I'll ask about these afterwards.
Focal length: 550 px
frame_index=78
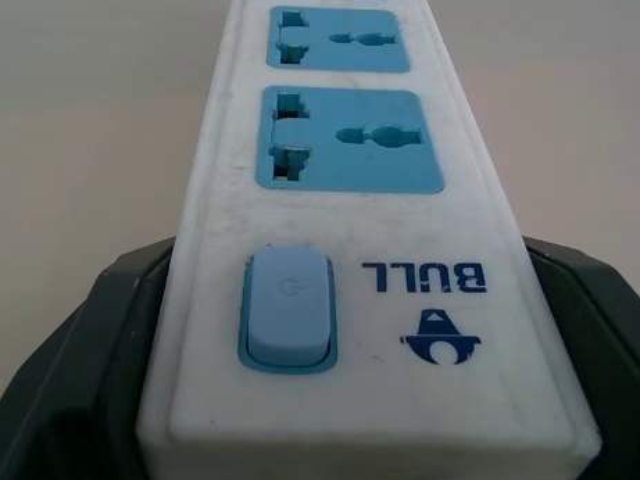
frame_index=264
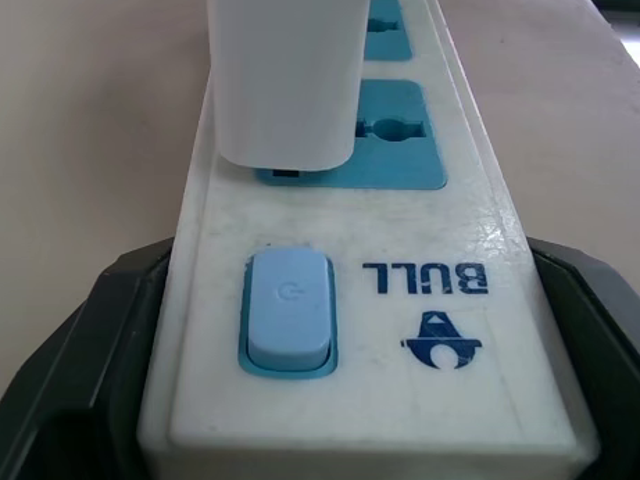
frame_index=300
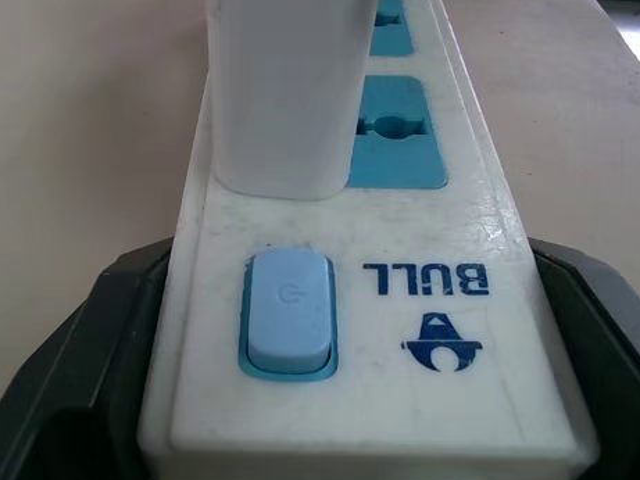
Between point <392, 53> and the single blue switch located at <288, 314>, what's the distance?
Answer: about 7.6 centimeters
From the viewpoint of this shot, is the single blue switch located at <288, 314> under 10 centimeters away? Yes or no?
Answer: yes
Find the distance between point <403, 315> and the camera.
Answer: about 7.9 centimeters
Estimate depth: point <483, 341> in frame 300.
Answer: about 7.7 centimeters
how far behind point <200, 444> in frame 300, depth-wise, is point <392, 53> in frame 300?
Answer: about 5.9 centimeters
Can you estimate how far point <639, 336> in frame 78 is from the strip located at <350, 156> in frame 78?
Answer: about 5.0 centimeters
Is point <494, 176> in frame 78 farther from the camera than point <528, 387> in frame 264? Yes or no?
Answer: yes
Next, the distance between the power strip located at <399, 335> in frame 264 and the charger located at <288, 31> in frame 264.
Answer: about 4.4 centimeters
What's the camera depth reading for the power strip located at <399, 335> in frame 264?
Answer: about 7.7 centimeters
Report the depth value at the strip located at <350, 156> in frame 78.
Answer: about 9.6 centimeters
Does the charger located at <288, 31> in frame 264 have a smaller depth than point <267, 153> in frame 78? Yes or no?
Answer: yes
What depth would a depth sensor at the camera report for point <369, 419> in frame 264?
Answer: about 7.0 centimeters
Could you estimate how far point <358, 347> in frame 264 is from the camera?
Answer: about 7.5 centimeters
